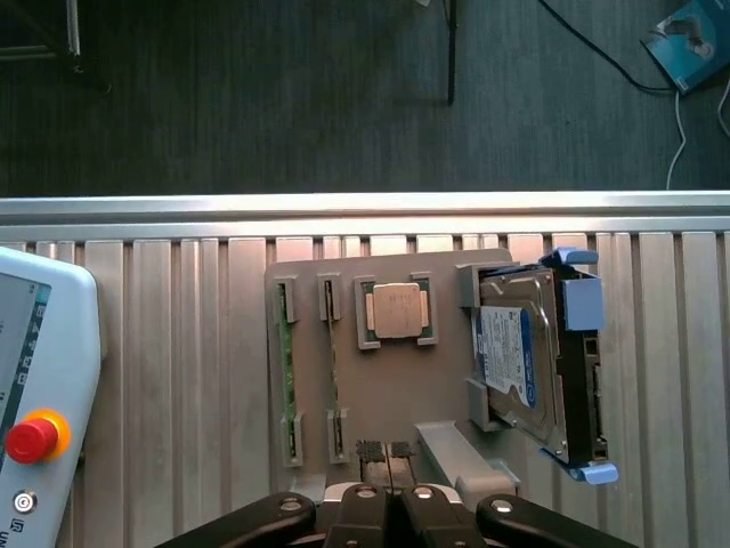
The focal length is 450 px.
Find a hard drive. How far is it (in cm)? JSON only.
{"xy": [538, 320], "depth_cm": 24.8}
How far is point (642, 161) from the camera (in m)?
1.316
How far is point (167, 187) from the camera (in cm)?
121.0
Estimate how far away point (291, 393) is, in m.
0.356
